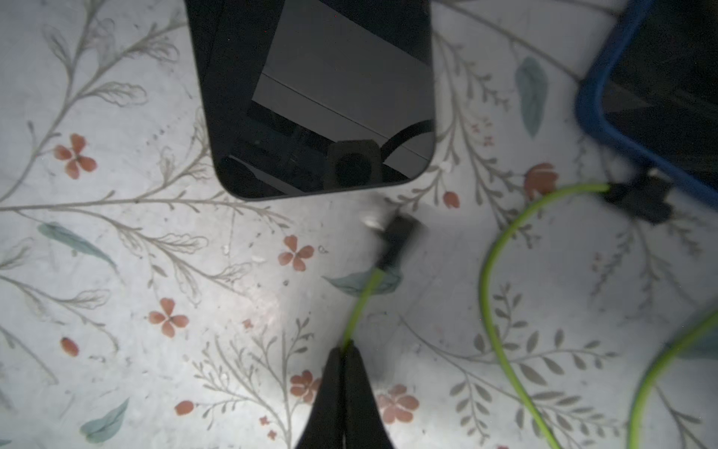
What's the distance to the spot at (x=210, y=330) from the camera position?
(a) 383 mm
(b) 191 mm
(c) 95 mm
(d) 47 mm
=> c
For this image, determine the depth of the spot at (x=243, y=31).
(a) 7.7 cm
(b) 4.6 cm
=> a
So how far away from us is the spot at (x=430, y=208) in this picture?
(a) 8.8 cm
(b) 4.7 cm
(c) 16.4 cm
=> a
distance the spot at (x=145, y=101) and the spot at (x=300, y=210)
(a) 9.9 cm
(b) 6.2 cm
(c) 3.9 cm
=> b
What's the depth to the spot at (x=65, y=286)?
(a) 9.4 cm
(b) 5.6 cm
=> a
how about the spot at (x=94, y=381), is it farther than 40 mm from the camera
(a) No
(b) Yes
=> b
